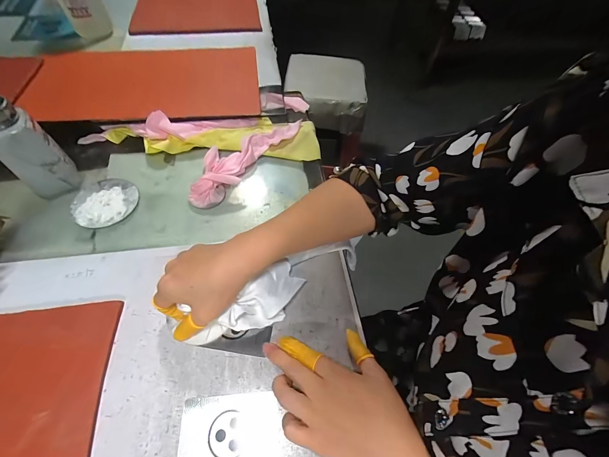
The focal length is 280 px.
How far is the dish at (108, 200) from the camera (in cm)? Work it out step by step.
Edges: (72, 216), (138, 190)
True size ~ 10.0 cm
Apparent size = sqrt((138 - 72)**2 + (216 - 190)**2) = 71 px
Depth = focal length * true size / apparent size = 280 * 10.0 / 71 = 39.4 cm
